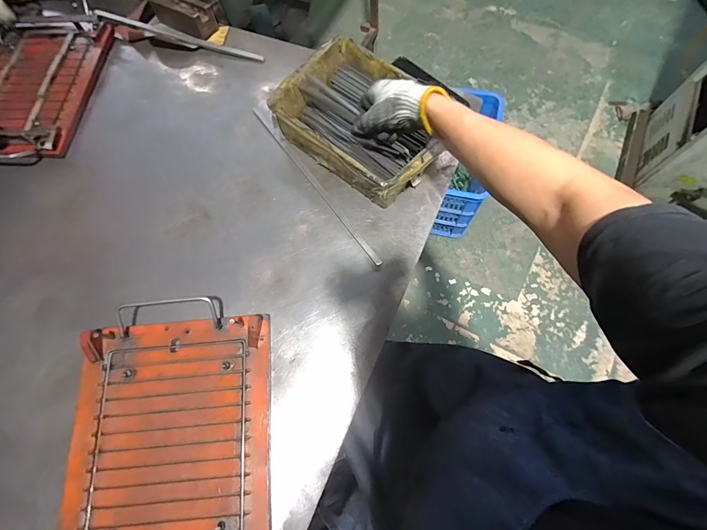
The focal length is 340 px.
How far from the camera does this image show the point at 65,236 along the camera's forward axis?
1.738 ft

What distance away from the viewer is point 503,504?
21.4 centimetres

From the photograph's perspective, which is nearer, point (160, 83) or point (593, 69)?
point (160, 83)

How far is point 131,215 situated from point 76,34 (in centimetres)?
43.2

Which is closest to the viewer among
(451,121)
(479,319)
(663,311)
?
(663,311)

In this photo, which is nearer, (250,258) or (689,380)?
(689,380)

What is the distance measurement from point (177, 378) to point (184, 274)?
146 mm

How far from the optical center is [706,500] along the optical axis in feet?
0.453

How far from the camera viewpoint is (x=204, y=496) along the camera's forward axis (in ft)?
1.311

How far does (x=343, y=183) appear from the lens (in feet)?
1.765

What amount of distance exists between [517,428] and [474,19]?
1.907 meters

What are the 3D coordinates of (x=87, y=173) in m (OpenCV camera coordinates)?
(-0.446, -0.154, 0.572)

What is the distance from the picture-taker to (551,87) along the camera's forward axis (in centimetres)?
143.2

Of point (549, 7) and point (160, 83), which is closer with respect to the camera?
point (160, 83)

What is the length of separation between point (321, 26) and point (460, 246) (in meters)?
1.268

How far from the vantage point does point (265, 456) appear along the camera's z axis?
1.378 ft

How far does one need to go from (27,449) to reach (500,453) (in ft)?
1.885

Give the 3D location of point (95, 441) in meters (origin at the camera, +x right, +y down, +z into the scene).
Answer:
(-0.325, 0.222, 0.426)

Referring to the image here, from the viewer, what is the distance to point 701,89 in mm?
1057

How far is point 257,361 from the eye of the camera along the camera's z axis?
1.485 ft

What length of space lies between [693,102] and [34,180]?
172.2 centimetres

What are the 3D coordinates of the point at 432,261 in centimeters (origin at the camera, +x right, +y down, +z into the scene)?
(28.7, -1.1, 121.3)

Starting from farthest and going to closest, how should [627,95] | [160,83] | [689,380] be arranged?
1. [627,95]
2. [160,83]
3. [689,380]
